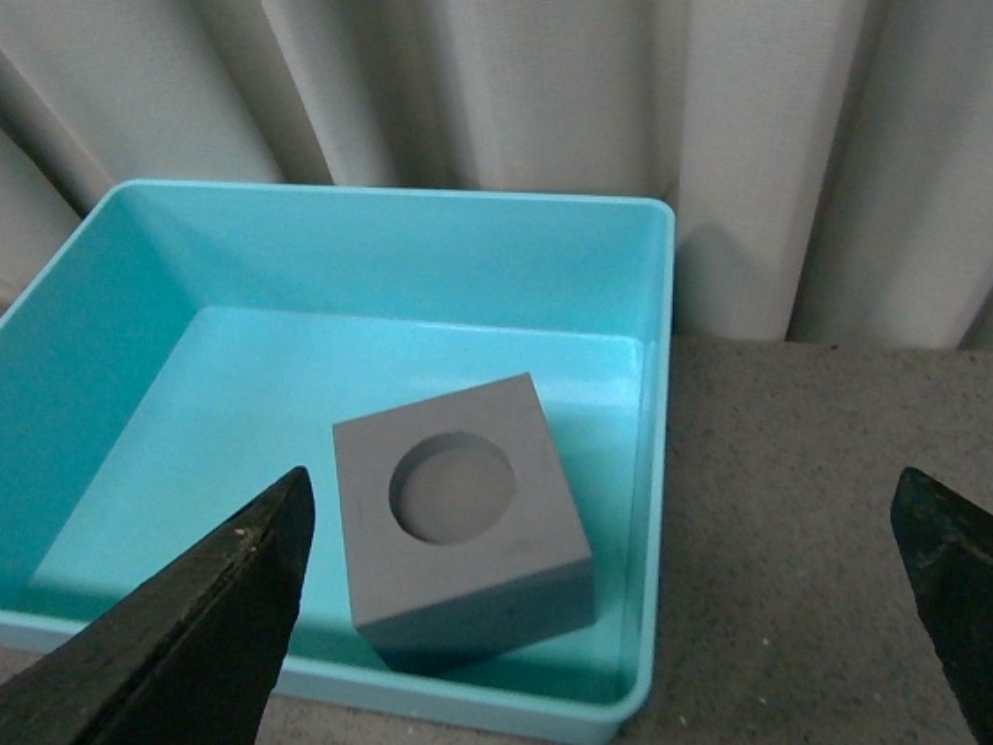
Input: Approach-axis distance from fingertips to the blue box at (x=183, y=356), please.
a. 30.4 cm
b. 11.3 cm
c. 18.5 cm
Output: a.
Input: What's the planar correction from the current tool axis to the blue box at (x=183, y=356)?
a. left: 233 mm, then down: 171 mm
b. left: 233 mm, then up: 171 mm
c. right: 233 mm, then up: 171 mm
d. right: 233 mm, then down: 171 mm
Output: a.
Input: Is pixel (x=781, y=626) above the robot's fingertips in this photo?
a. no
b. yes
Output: a.
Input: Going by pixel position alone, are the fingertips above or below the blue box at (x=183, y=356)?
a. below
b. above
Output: a.
